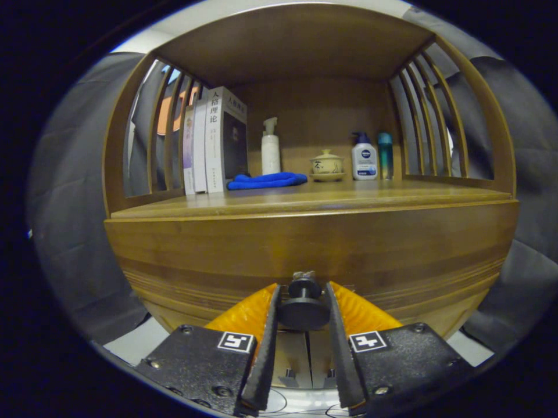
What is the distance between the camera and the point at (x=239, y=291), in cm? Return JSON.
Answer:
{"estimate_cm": 15.3}
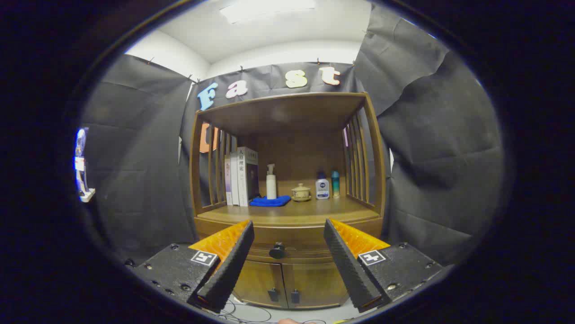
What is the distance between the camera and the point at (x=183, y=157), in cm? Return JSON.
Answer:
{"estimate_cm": 101.1}
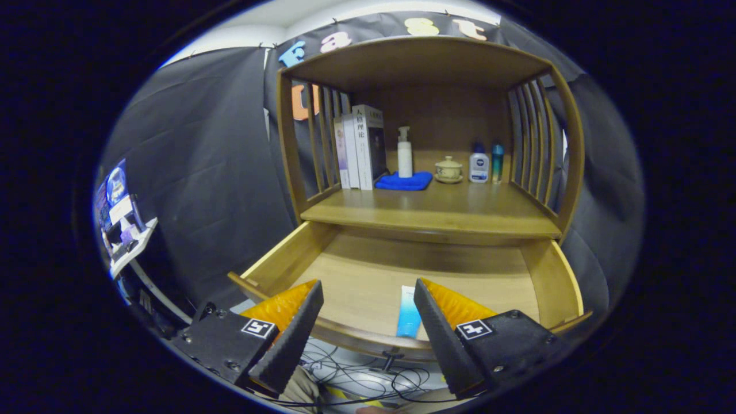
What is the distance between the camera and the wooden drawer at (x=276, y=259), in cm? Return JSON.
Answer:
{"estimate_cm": 29.0}
